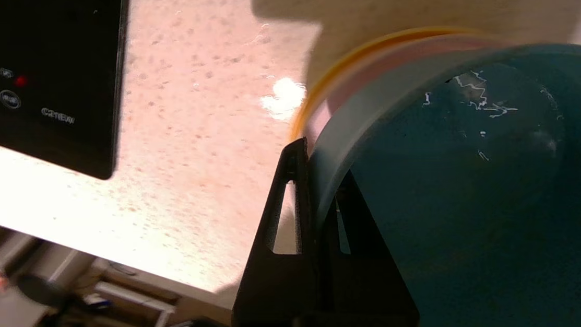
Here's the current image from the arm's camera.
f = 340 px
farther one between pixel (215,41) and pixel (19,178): Pixel (19,178).
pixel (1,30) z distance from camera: 19.3 cm.
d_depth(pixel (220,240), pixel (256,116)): 6.3 cm.
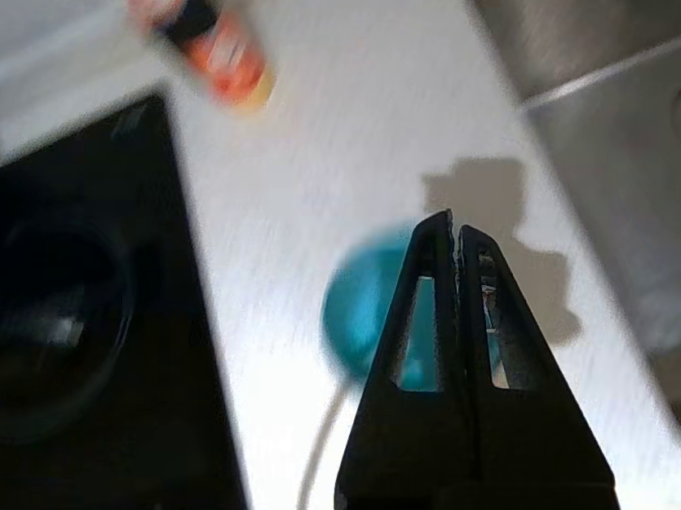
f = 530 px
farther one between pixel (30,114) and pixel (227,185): Pixel (30,114).
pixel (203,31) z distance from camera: 43.7 cm.
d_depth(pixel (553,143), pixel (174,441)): 19.3 cm.
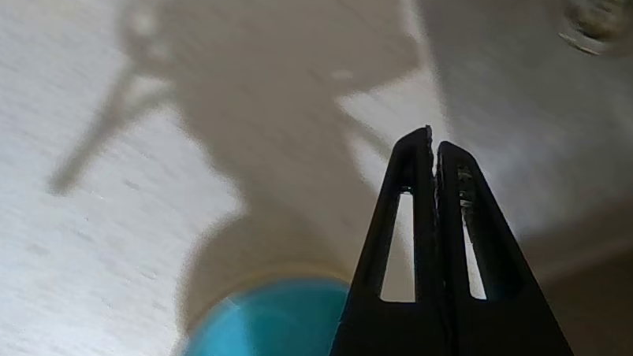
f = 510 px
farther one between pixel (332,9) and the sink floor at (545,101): The sink floor at (545,101).
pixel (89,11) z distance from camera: 30.1 cm.
